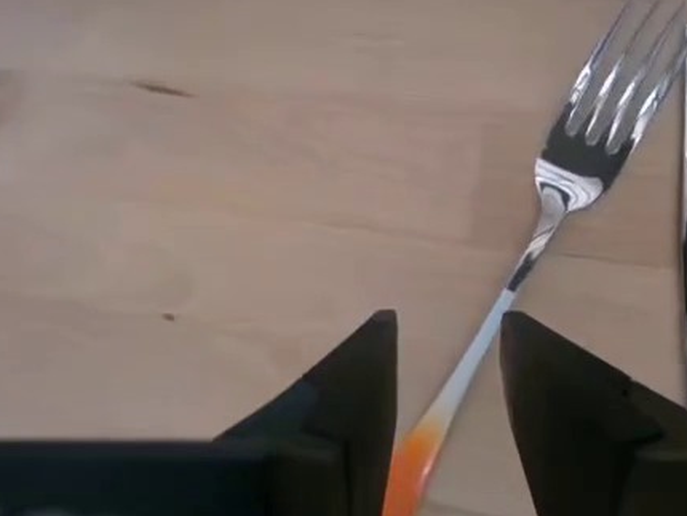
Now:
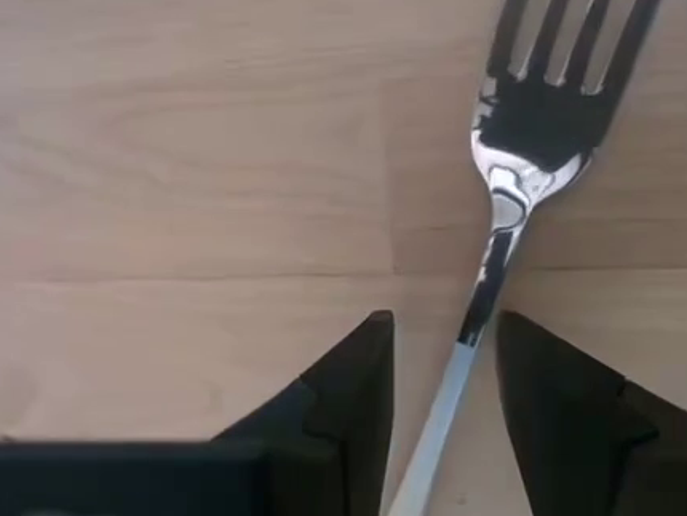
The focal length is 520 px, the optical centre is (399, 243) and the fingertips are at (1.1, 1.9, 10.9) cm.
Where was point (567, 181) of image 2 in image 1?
[590, 202]
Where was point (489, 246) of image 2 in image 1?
[532, 235]
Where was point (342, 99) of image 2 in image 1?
[455, 130]
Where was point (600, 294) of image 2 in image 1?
[599, 276]
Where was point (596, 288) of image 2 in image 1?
[597, 272]
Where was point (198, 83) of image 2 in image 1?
[365, 102]
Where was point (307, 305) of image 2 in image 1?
[400, 256]
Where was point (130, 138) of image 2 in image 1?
[308, 127]
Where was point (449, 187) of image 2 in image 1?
[513, 195]
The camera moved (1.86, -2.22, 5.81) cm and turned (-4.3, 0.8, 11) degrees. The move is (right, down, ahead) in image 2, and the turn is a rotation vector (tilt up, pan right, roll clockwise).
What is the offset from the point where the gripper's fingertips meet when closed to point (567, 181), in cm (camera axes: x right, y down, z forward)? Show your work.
Match in image 1: (590, 202)
Lens distortion: small
With the camera's turn undone = (590, 202) rotated by (4.3, -0.8, -11) degrees = (569, 128)
Shift in y = 128 - 181 = -53 px
Pixels from centre = 128 - 243 = -115 px
Depth = (focal length * move down - pixels from centre * move ahead) / shift = (520 * (-2.22) - (-115) * 5.81) / (-53) = (-1154.4 - (-668.15)) / (-53) = -486.25 / (-53) = 9.2 cm
Right of the camera = (x - centre x) * depth / focal length = (567 - 399) * 9.2 / 520 = 3.0 cm
Down from the camera = (y - centre y) * depth / focal length = (181 - 243) * 9.2 / 520 = -1.1 cm
From the fingertips = (right, down, depth) - fingertips = (3.0, -1.1, 9.2) - (1.1, 1.9, 10.9) = (1.9, -3.0, -1.7) cm
Between the fingers? no
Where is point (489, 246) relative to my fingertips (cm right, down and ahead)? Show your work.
Match in image 1: (532, 235)
Lens distortion: small
With the camera's turn undone = (532, 235) rotated by (4.3, -0.8, -11) degrees = (517, 172)
Shift in y = 172 - 246 = -74 px
Pixels from centre = 172 - 243 = -71 px
Depth = (focal length * move down - pixels from centre * move ahead) / shift = (520 * (-2.22) - (-71) * 5.81) / (-74) = (-1154.4 - (-412.51)) / (-74) = -741.89 / (-74) = 10.0 cm
Right of the camera = (x - centre x) * depth / focal length = (489 - 399) * 10.0 / 520 = 1.7 cm
Down from the camera = (y - centre y) * depth / focal length = (246 - 243) * 10.0 / 520 = 0.1 cm
From the fingertips = (right, down, depth) - fingertips = (1.7, 0.1, 10.0) - (1.1, 1.9, 10.9) = (0.6, -1.8, -0.9) cm
Between the fingers? no
